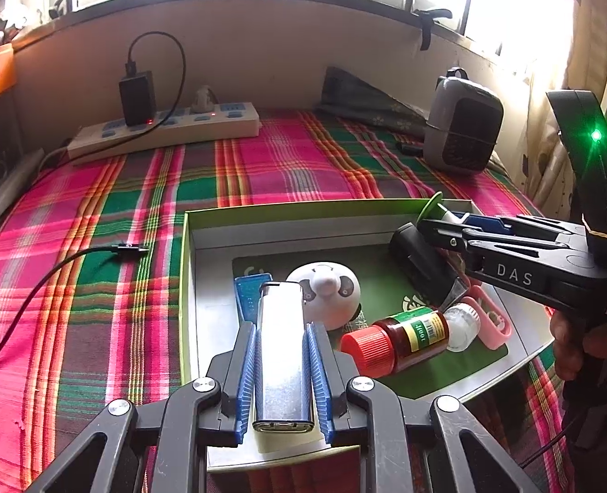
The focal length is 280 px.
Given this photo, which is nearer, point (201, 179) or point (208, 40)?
point (201, 179)

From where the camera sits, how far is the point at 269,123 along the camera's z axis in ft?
1.23

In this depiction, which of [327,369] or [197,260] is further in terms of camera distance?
[197,260]

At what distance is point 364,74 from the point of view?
1.347 ft

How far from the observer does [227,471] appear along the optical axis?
7.6cm

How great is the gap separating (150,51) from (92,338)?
15.46 inches

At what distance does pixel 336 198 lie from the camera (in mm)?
262

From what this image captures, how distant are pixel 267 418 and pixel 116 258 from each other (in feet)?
0.54

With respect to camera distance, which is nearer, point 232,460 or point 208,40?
point 232,460

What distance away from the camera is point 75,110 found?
0.980 feet

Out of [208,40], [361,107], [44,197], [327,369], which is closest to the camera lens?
[327,369]

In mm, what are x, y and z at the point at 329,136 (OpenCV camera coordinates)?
(37, -152, 368)

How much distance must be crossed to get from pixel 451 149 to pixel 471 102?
7.1cm

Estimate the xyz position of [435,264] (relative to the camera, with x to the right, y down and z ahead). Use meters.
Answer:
(0.090, 0.011, 0.177)

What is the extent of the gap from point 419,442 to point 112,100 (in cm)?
50.5

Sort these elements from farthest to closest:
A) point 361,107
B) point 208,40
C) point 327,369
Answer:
1. point 361,107
2. point 208,40
3. point 327,369

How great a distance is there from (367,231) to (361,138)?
220 millimetres

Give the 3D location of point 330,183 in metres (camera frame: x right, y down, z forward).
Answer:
(0.028, -0.062, 0.273)

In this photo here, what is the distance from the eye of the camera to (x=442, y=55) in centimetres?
40.2

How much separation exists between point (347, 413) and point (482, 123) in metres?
0.38

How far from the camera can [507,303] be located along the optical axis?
191 millimetres

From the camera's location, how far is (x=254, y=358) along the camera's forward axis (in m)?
0.11

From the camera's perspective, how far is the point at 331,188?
268mm
